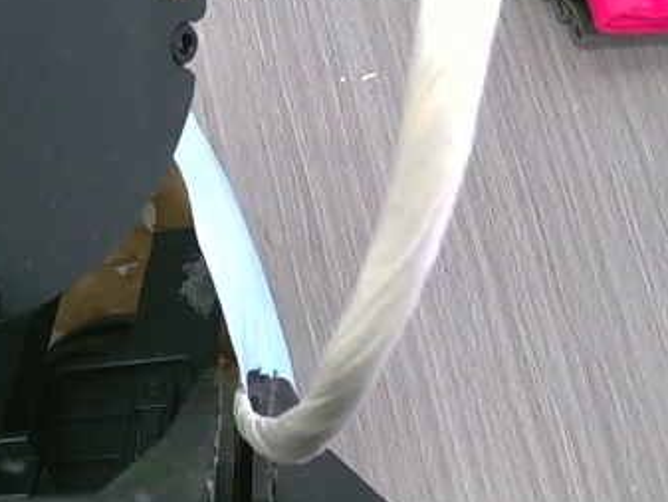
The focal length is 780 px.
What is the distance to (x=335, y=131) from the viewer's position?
0.478 meters

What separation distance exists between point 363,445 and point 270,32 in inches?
10.05

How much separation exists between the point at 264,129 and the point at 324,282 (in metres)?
0.098

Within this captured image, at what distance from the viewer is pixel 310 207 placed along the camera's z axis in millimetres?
457

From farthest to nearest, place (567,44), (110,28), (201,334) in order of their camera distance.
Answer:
(567,44) → (201,334) → (110,28)

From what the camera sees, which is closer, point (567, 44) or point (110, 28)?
point (110, 28)

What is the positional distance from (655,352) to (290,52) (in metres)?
0.293

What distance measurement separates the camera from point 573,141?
531 millimetres

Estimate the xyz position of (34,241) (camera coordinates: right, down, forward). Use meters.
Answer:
(-0.044, -0.001, 0.111)

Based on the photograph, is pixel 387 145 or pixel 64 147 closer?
pixel 64 147

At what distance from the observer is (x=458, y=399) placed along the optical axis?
446 mm

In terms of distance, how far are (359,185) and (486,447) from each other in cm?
16.9

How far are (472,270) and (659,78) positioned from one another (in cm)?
21.7

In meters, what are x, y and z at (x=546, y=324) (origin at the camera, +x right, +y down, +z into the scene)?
(0.127, 0.045, 0.480)

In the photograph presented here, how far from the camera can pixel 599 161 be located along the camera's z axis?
1.744 ft

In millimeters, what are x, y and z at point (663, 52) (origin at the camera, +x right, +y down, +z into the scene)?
(231, -139, 580)

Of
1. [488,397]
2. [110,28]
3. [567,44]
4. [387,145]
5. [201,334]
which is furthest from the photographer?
[567,44]

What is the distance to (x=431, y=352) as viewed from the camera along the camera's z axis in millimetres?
451

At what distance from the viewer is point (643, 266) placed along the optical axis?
515 mm

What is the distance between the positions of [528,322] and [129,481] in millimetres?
411

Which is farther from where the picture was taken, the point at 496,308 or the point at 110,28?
the point at 496,308

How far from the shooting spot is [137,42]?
0.375 ft

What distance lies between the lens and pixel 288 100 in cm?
47.6
